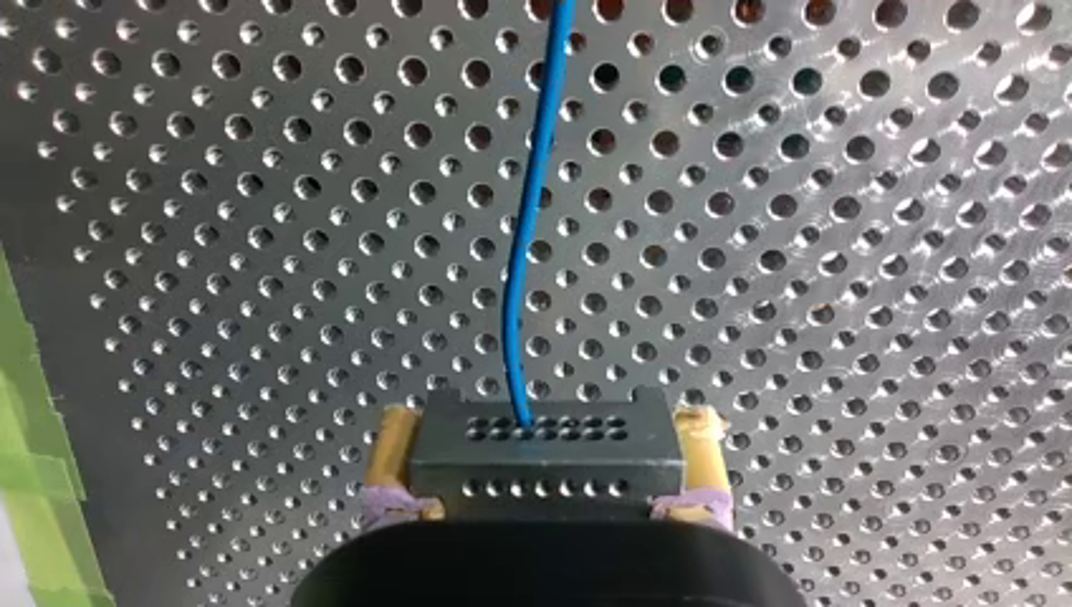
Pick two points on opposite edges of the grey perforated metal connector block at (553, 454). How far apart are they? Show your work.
True span ≈ 3.9 cm
Edge pixels: (413, 456), (681, 453)
Span in the image = √((681 − 413)² + (456 − 453)²) = 268 px
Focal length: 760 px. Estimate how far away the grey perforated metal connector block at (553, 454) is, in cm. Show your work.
Distance = focal length × true span / span in the image = 760 × 3.9 / 268 = 11.1 cm
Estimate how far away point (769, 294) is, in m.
0.267
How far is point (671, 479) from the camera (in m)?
0.110
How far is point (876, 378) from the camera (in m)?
0.280
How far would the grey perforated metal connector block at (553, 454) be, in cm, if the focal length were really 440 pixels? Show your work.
Distance = focal length × true span / span in the image = 440 × 3.9 / 268 = 6.4 cm
